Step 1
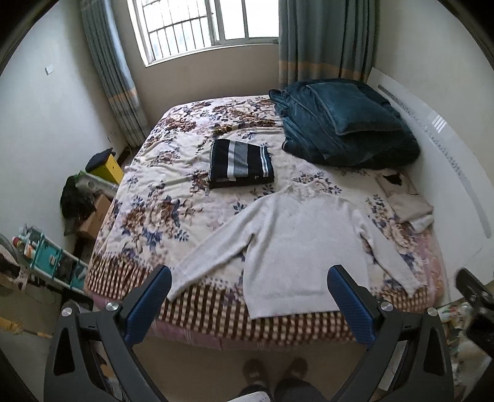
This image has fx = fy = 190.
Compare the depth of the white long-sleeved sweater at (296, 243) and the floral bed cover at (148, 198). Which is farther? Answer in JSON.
{"estimate": "floral bed cover"}
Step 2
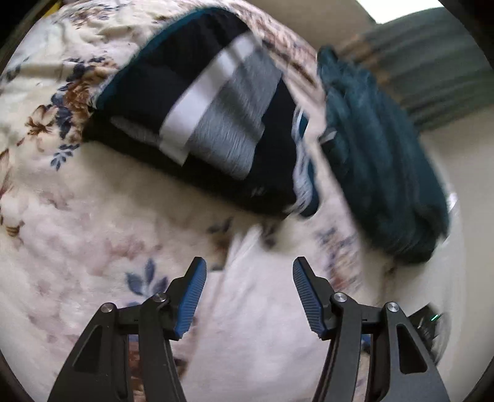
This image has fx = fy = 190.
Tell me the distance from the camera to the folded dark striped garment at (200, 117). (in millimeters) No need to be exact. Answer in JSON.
{"estimate_mm": 148}
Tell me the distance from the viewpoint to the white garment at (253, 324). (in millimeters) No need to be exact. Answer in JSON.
{"estimate_mm": 252}
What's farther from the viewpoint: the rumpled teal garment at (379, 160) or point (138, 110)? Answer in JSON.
{"estimate": "rumpled teal garment at (379, 160)"}
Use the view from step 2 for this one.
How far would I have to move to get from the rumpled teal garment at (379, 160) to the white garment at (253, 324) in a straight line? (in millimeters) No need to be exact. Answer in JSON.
{"estimate_mm": 483}
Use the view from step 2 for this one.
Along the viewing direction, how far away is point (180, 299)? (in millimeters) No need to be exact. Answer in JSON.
{"estimate_mm": 77}
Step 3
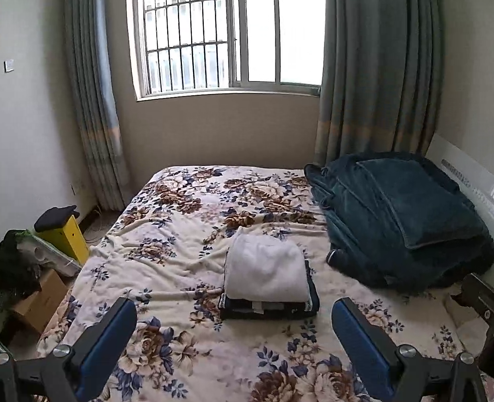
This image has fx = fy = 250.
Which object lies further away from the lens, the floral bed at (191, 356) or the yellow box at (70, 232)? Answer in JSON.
{"estimate": "yellow box"}
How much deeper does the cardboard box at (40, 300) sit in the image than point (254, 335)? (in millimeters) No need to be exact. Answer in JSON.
{"estimate_mm": 323}
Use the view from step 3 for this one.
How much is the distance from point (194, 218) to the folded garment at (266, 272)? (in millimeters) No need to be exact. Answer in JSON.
{"estimate_mm": 557}
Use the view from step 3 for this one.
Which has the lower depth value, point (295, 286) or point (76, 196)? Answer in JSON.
{"estimate": "point (295, 286)"}
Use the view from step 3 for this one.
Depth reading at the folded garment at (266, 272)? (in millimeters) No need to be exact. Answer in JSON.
{"estimate_mm": 702}
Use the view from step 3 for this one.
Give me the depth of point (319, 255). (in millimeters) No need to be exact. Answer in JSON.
{"estimate_mm": 966}
